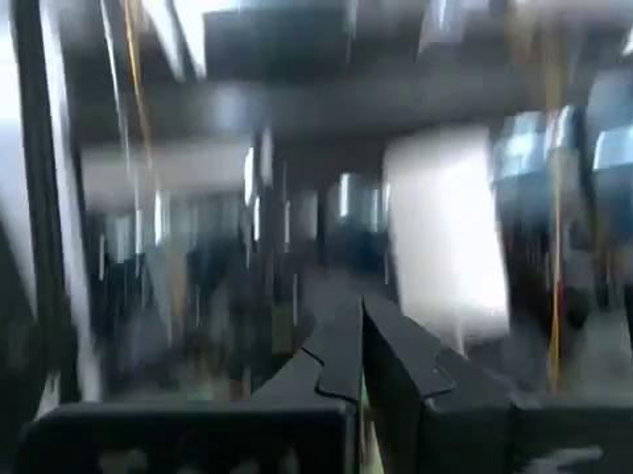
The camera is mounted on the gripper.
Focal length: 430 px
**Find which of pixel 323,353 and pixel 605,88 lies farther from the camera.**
Pixel 605,88

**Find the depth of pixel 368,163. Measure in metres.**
Roughly 1.47 m

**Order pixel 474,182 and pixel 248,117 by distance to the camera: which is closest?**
Pixel 474,182

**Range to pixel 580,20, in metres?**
Roughly 1.46 m

